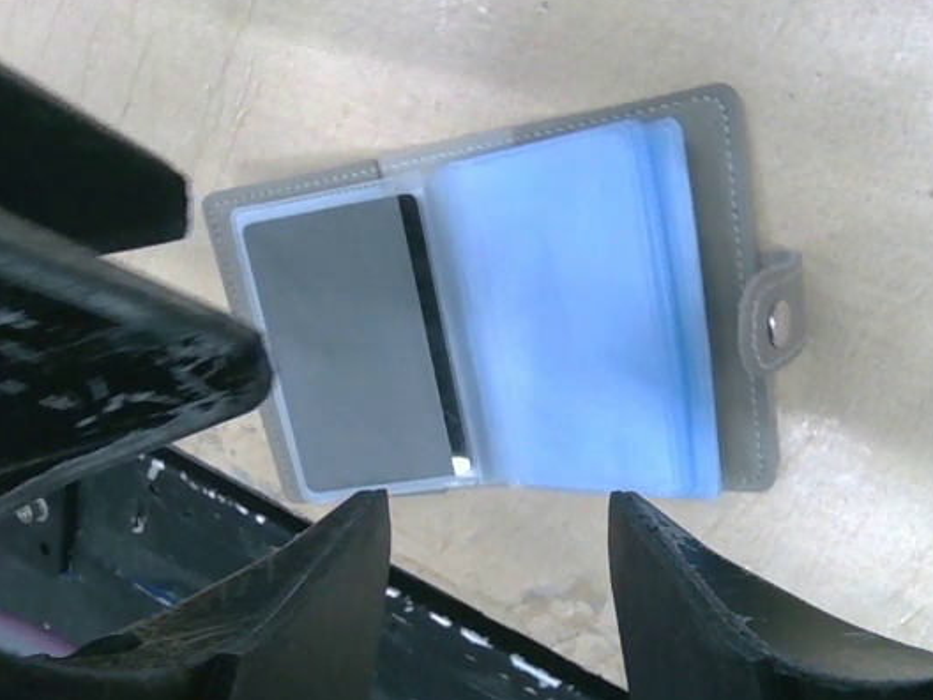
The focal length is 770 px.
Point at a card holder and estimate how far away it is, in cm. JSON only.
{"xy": [488, 281], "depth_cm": 21.2}
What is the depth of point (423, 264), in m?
0.222
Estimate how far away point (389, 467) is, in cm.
24.3
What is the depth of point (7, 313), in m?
0.082
